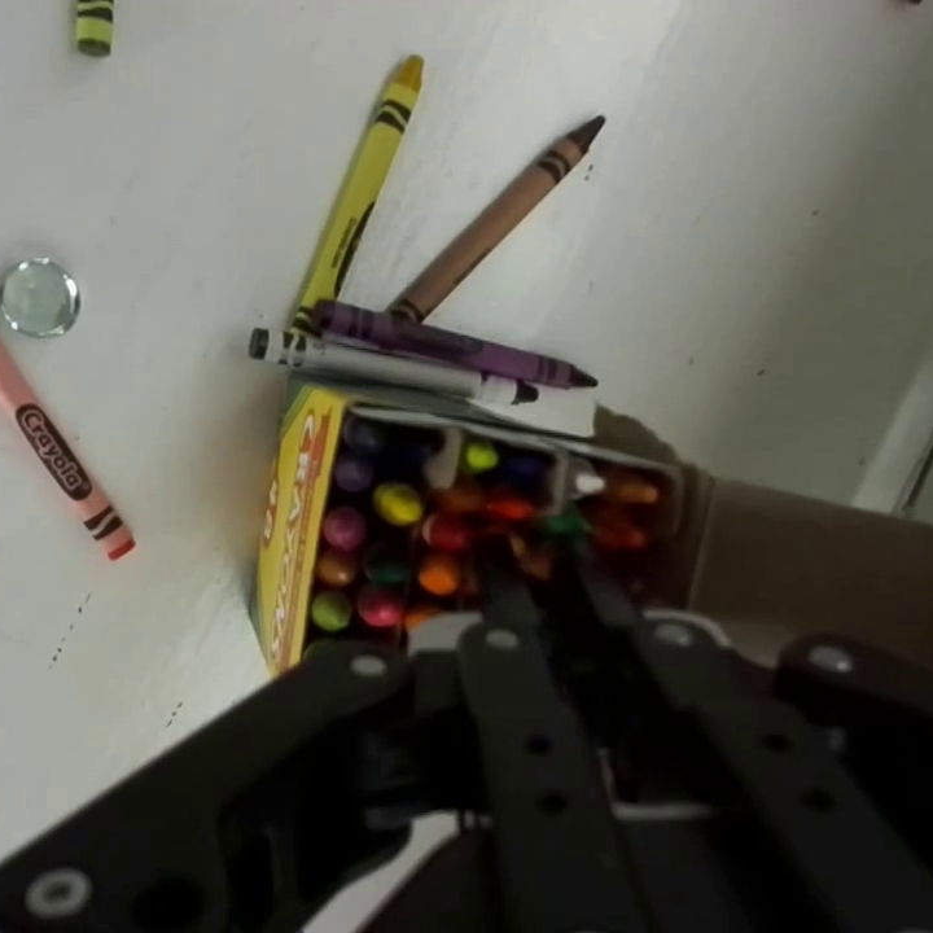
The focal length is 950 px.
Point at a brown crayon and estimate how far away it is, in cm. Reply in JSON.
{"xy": [528, 189], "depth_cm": 26.8}
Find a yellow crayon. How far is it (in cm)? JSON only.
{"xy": [337, 248], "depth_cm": 25.6}
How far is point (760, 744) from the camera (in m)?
0.097
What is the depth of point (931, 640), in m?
0.137
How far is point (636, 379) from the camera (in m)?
0.293
